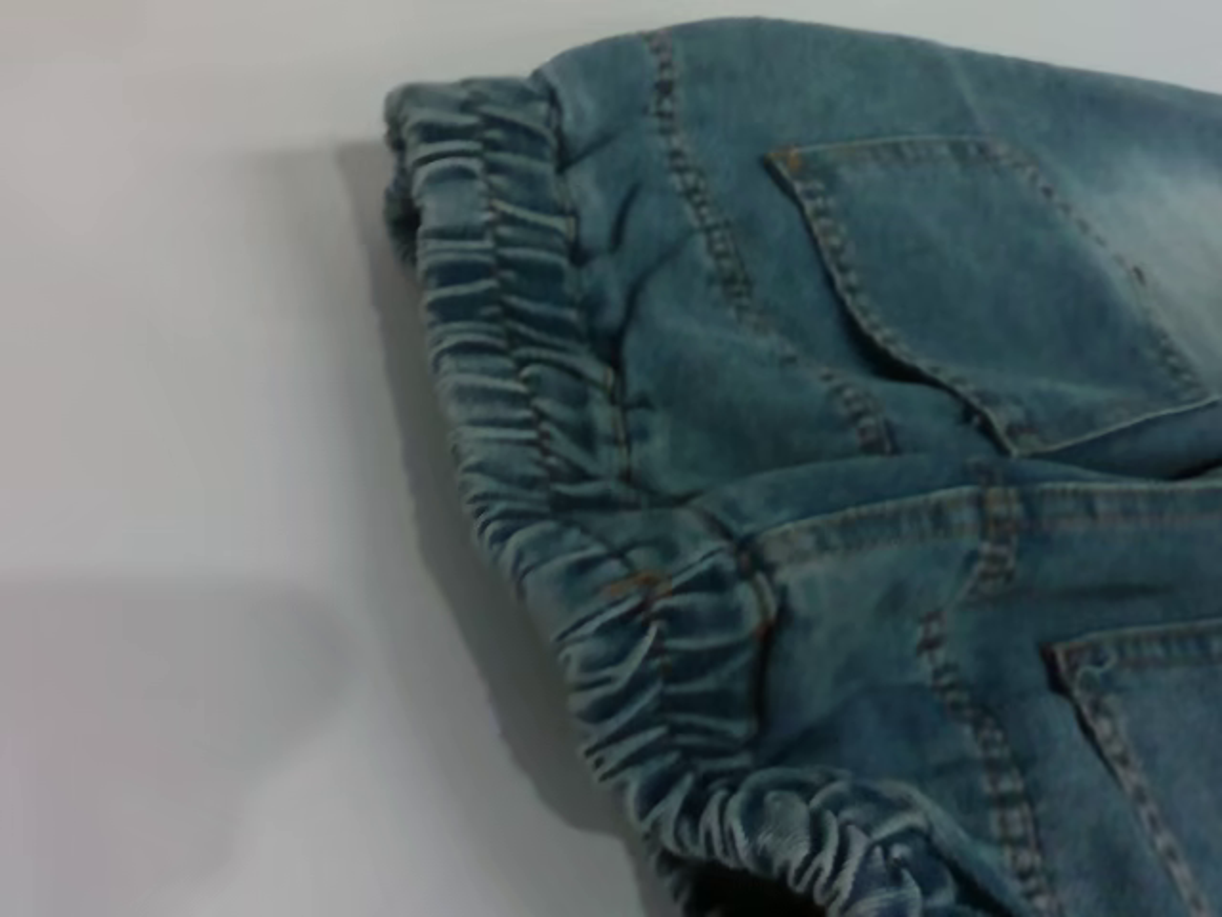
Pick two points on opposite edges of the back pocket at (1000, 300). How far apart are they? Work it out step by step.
Actual size ≈ 12.5 cm
Edge pixels: (843, 146), (1126, 424)
Size in pixels = √((1126 - 843)² + (424 - 146)²) = 397 px
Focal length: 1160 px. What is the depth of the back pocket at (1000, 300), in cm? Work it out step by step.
Depth = focal length · actual size / size in pixels = 1160 · 12.5 / 397 = 36.5 cm
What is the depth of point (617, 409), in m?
0.289
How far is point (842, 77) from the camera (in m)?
0.395
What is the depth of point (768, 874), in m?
0.233
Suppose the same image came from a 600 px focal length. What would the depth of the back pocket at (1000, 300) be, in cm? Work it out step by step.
Depth = focal length · actual size / size in pixels = 600 · 12.5 / 397 = 18.9 cm
